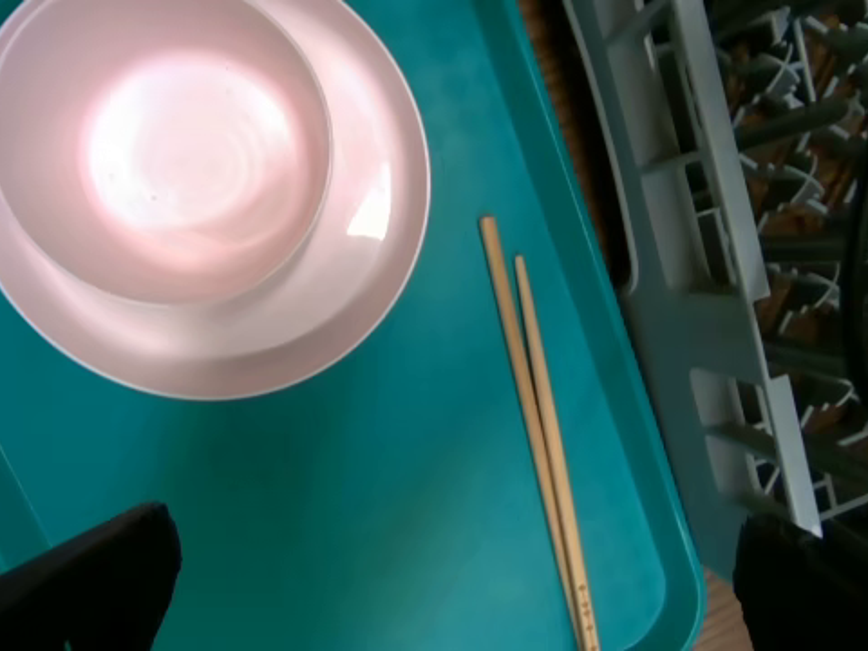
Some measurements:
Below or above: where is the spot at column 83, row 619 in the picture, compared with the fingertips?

below

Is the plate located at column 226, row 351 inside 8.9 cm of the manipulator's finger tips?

no

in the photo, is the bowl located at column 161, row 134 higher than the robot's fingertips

yes

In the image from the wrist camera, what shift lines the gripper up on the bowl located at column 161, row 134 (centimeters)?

12.7 cm to the left, 3.6 cm up

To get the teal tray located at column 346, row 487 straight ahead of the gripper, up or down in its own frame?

down

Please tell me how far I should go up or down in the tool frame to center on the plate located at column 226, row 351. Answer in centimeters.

5.5 cm down

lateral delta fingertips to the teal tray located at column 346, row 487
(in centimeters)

5.5 cm to the left

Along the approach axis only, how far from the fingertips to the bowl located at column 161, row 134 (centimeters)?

19.1 cm

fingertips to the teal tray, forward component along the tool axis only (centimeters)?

15.2 cm

